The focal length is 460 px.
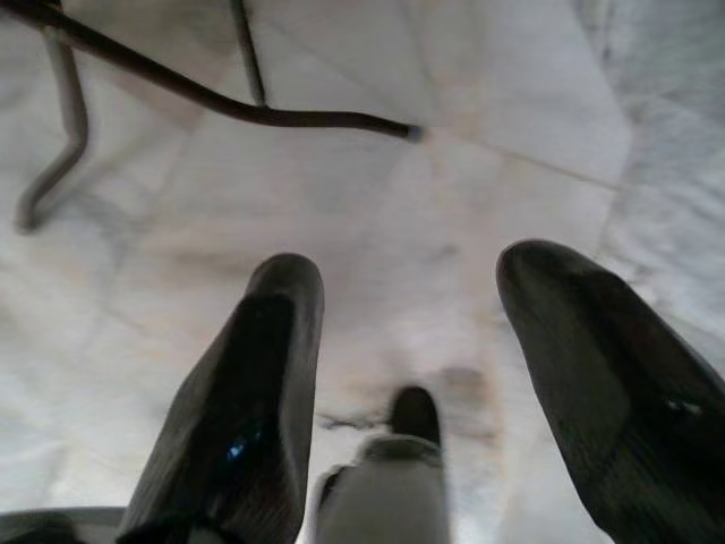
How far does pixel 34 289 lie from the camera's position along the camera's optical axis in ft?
2.362

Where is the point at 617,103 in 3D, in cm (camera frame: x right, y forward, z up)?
(38.9, 69.0, 25.2)

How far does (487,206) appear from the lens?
655 mm

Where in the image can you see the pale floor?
(511, 103)

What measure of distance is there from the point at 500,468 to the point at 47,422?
0.639 m

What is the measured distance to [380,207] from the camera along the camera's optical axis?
667 mm

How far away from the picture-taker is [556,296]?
0.253 feet

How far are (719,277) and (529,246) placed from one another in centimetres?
68.4

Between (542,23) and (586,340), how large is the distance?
85.2 cm

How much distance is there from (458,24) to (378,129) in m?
0.298

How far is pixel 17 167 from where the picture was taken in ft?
2.609

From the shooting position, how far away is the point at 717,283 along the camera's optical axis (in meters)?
0.616

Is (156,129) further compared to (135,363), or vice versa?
(156,129)

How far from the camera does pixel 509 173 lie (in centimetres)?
66.6

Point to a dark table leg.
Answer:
(228, 105)

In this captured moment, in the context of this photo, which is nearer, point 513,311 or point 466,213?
point 513,311

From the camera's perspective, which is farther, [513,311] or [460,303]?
[460,303]

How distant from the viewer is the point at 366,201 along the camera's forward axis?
673 millimetres

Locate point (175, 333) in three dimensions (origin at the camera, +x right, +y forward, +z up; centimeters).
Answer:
(-27.4, 66.4, -9.5)
